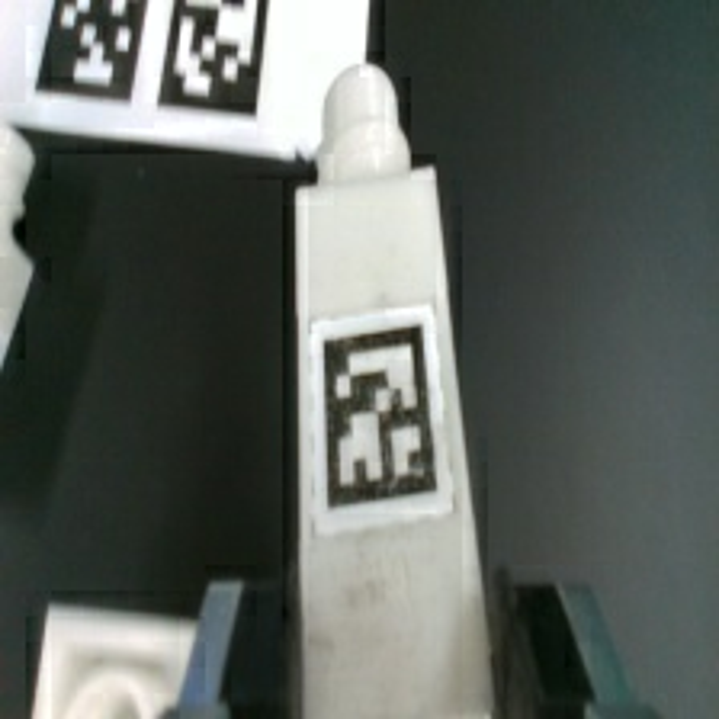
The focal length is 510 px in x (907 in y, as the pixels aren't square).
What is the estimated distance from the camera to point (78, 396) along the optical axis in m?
0.21

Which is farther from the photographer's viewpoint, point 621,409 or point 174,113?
point 174,113

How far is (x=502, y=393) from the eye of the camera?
211 millimetres

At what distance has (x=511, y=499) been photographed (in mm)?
202

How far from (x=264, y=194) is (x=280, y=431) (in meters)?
0.06

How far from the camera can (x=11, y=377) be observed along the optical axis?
21.6 cm

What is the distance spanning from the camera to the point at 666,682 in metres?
0.19

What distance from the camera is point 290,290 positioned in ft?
0.73

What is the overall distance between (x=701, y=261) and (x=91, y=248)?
0.27 m

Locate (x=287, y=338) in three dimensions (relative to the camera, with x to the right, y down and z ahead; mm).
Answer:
(-33, -4, 218)

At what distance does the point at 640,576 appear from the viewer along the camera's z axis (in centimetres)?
19.5

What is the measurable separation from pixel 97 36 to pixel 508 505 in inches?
9.04

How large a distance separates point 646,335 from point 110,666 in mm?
218

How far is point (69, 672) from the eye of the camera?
167mm

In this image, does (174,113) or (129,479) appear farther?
(174,113)

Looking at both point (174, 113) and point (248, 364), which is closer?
point (248, 364)

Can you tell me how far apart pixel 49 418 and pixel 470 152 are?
0.636 feet

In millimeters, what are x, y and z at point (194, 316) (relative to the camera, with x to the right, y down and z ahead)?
(-74, -9, 221)

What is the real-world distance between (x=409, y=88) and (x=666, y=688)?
176mm

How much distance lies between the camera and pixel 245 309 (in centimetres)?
22.1

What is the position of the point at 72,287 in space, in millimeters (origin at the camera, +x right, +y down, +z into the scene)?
(-129, -16, 224)
